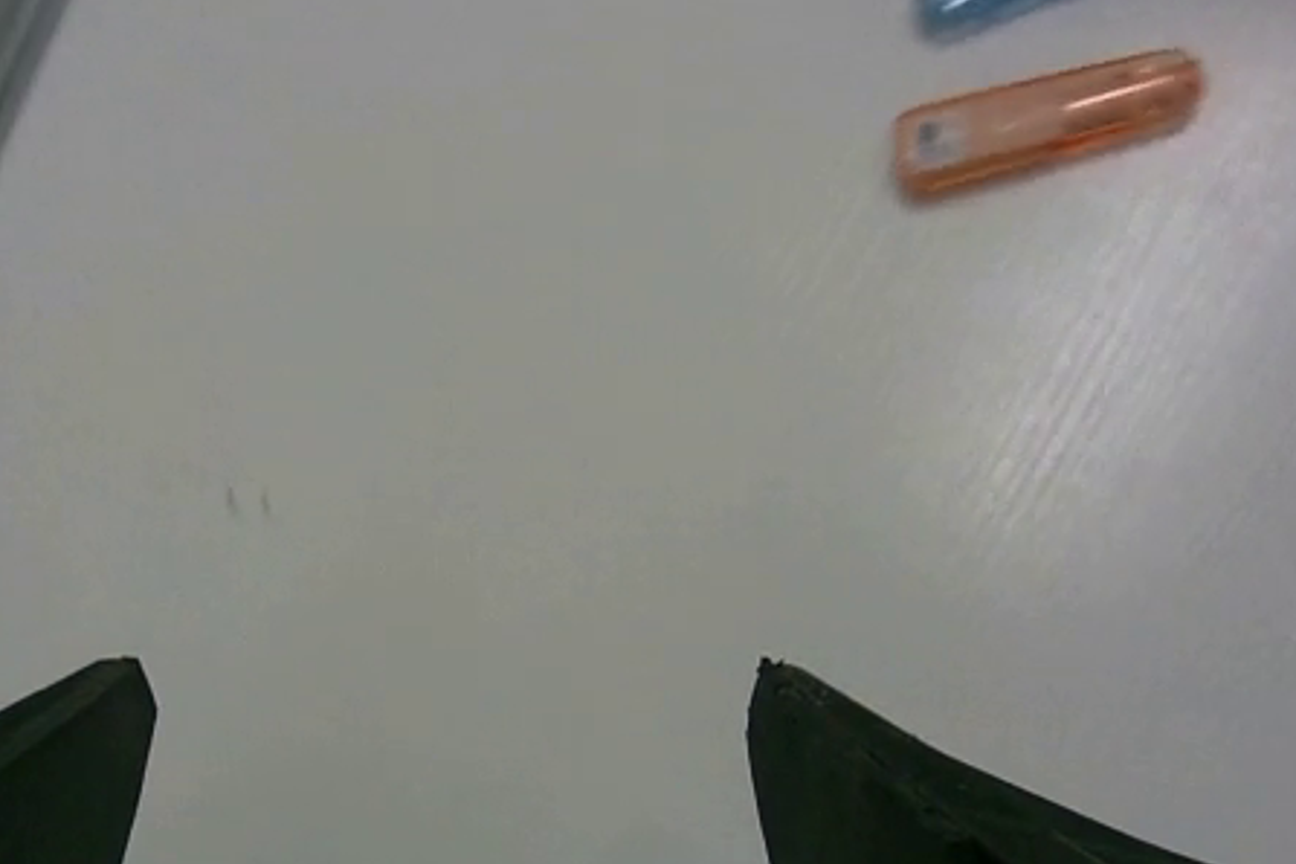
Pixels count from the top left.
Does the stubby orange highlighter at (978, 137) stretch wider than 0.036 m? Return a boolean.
false

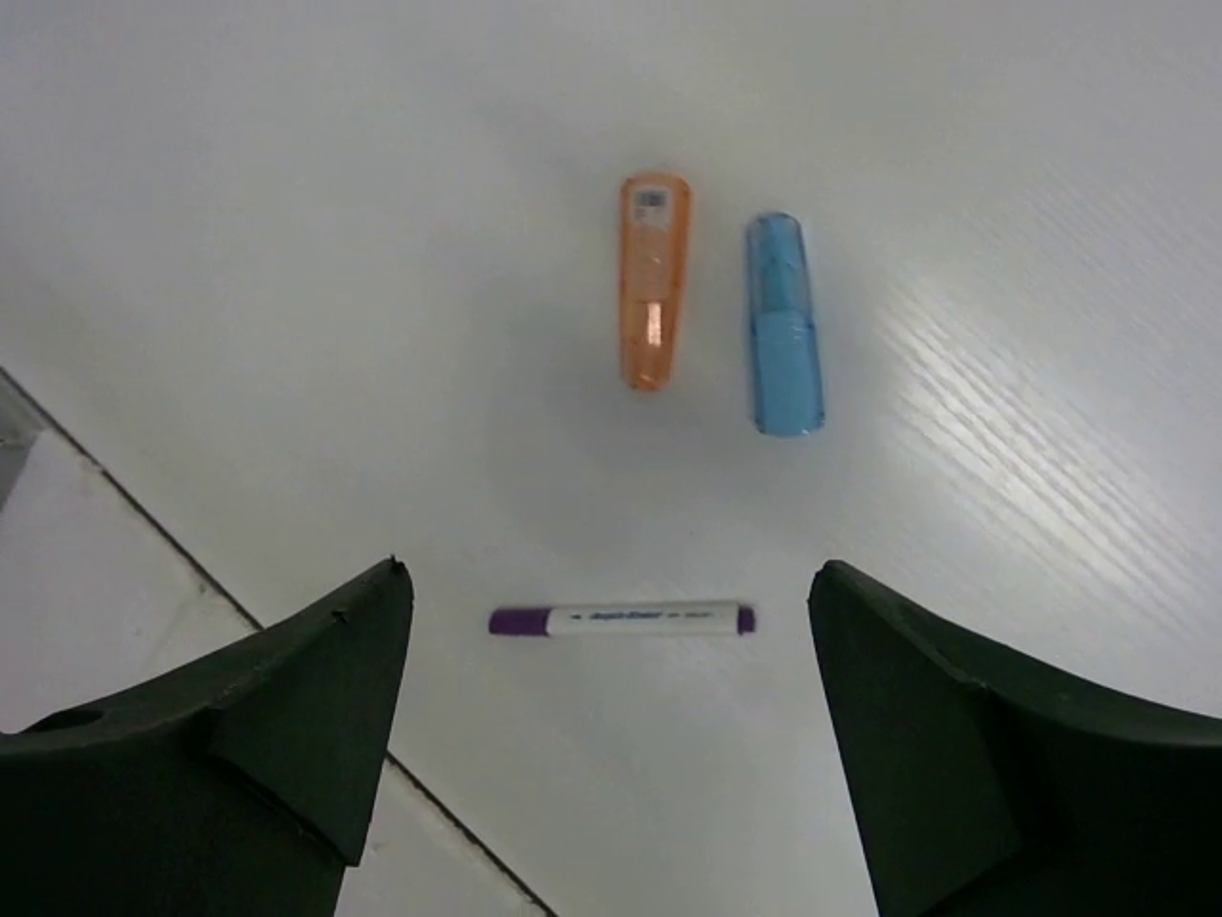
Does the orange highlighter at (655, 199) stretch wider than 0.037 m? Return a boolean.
false

